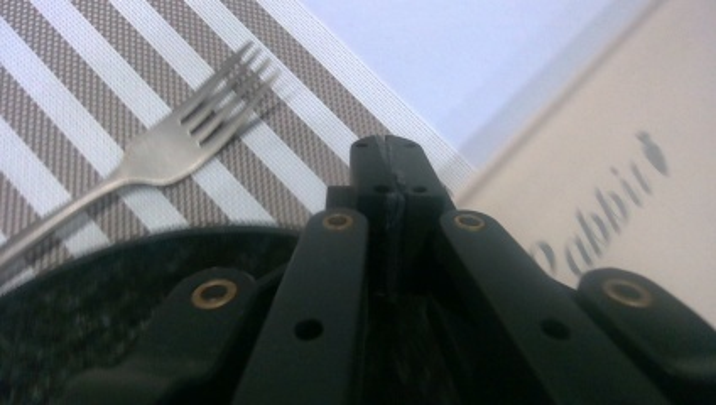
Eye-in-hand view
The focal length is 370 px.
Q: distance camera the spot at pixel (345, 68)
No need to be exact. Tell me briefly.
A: The spot at pixel (345, 68) is at a depth of 15 cm.
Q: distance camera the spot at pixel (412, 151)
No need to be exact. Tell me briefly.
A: The spot at pixel (412, 151) is at a depth of 11 cm.
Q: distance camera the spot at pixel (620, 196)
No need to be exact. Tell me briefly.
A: The spot at pixel (620, 196) is at a depth of 15 cm.
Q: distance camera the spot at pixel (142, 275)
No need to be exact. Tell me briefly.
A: The spot at pixel (142, 275) is at a depth of 10 cm.
